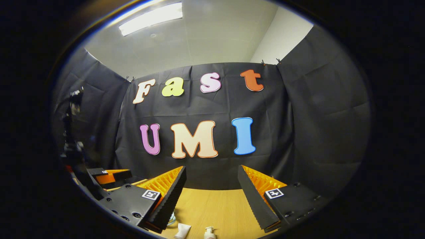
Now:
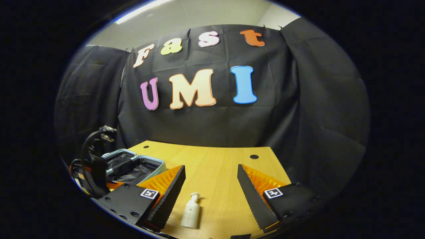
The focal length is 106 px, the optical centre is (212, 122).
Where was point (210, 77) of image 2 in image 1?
[212, 129]
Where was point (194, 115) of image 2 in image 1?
[196, 164]
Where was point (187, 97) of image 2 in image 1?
[190, 149]
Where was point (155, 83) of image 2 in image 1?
[156, 129]
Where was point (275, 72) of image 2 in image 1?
[273, 120]
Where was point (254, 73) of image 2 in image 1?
[253, 124]
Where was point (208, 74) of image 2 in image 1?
[210, 127]
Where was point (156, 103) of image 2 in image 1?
[157, 149]
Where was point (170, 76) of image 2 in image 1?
[171, 124]
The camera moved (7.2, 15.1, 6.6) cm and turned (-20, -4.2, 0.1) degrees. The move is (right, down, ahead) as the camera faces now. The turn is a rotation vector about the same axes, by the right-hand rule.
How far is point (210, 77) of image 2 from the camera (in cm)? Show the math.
Same point in image 1: (212, 129)
Lens distortion: too large to triangulate
Depth by eye ~ 70.9 cm
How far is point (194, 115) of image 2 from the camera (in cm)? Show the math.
Same point in image 1: (196, 164)
Lens distortion: too large to triangulate
Depth by eye ~ 78.7 cm
